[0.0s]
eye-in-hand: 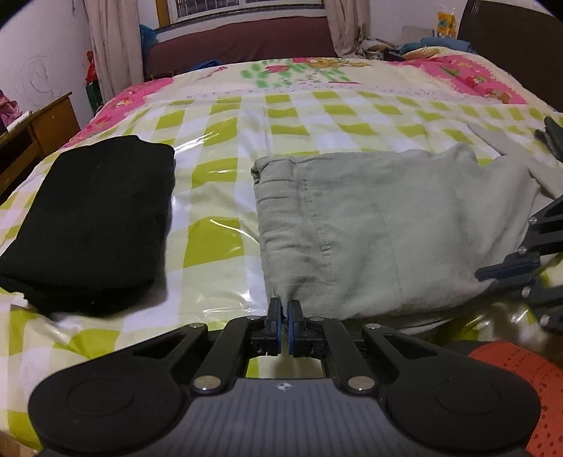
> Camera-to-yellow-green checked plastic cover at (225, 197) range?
25.0 cm or so.
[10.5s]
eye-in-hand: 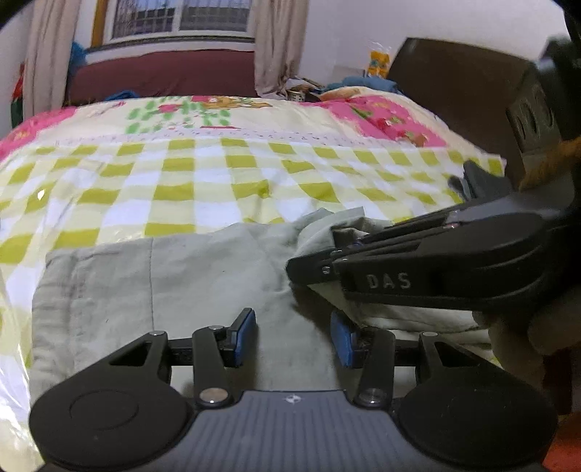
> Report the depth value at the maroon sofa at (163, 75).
160.3 cm.
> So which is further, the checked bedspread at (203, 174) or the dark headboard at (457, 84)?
Looks like the dark headboard.
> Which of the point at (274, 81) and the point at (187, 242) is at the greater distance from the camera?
Probably the point at (274, 81).
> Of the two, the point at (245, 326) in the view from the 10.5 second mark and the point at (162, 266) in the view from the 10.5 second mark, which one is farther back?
The more distant is the point at (162, 266) in the view from the 10.5 second mark.
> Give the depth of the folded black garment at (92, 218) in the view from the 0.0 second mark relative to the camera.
19.5 cm or so.
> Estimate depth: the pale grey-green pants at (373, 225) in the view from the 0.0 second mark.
Roughly 18.3 cm.
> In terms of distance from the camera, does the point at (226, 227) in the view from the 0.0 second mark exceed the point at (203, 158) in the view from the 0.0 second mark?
no
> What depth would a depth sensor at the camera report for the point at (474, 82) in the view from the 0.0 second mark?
64.7 cm or so.
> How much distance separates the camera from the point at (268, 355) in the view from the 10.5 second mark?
Around 15.7 cm.
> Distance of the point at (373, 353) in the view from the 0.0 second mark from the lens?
It's roughly 7.9 cm from the lens.
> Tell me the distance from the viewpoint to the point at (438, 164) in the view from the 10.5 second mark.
The depth is 68.5 cm.
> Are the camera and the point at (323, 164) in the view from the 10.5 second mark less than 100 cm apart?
yes
